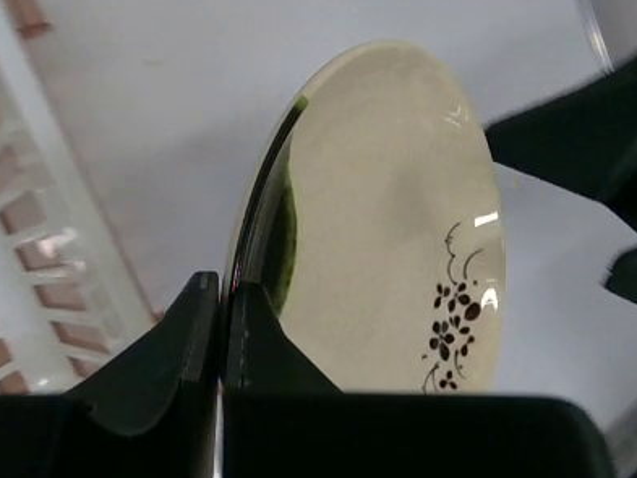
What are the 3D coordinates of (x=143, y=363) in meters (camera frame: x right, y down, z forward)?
(-0.025, 0.018, 0.091)

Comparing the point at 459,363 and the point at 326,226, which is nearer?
the point at 326,226

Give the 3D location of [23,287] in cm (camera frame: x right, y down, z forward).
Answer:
(-16.9, 2.8, 35.0)

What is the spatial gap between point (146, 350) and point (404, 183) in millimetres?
136

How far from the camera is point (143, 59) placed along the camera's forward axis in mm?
420

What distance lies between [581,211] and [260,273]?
554mm

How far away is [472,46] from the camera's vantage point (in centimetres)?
58.2

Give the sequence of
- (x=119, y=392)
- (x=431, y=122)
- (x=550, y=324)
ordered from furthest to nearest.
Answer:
(x=550, y=324)
(x=431, y=122)
(x=119, y=392)

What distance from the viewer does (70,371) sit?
358mm

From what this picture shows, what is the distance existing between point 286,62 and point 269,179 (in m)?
0.354

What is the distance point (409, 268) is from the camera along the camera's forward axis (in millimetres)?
223

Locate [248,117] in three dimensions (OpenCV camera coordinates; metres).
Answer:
(-0.051, -0.089, 0.460)

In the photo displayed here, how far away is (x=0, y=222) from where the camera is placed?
1.096ft

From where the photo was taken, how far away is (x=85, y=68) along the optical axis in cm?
39.9

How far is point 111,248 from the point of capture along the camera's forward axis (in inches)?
9.52

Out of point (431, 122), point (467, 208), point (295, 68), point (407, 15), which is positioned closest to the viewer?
point (431, 122)

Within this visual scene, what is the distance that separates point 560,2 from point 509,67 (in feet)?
0.356

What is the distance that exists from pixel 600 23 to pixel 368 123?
604 millimetres

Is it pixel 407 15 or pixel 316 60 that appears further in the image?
pixel 407 15

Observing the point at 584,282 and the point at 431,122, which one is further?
the point at 584,282

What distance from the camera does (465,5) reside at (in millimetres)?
581

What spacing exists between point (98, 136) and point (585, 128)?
0.936 ft

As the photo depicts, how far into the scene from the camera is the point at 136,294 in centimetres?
24.7
